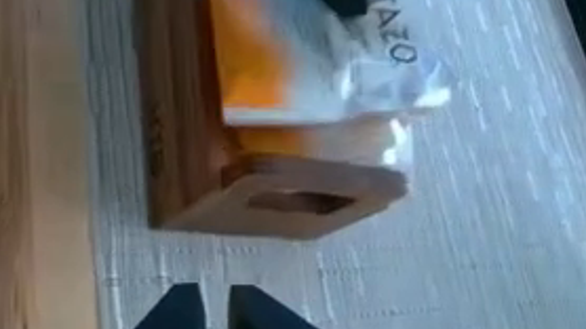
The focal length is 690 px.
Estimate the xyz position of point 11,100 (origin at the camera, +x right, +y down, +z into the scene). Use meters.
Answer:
(-0.106, -0.025, 0.247)

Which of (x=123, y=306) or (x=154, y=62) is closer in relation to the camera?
(x=123, y=306)

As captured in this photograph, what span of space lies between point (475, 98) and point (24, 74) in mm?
265

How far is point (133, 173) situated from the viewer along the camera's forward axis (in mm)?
268

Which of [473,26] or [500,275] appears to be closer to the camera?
[500,275]

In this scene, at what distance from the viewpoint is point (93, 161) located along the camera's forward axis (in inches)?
10.18

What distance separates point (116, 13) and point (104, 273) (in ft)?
0.379

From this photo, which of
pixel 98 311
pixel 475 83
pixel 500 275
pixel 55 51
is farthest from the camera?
pixel 475 83

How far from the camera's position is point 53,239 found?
0.778 ft

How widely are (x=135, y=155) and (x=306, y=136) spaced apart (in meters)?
0.072

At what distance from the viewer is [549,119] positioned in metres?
0.457

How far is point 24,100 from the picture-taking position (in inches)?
9.85

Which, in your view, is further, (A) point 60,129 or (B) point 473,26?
(B) point 473,26

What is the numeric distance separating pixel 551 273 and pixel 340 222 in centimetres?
16.7

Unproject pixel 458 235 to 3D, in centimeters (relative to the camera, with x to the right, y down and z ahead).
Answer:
(8.1, 3.6, 36.9)

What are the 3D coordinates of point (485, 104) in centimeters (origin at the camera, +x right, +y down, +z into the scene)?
(10.7, -3.4, 42.5)

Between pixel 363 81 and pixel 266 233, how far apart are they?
0.250 feet

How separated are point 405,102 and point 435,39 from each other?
0.599 ft

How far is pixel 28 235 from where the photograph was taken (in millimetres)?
232

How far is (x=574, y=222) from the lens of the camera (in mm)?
432

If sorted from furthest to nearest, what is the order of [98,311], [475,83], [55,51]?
[475,83], [55,51], [98,311]

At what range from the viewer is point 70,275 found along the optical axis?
236 millimetres

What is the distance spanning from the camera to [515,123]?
0.435 meters
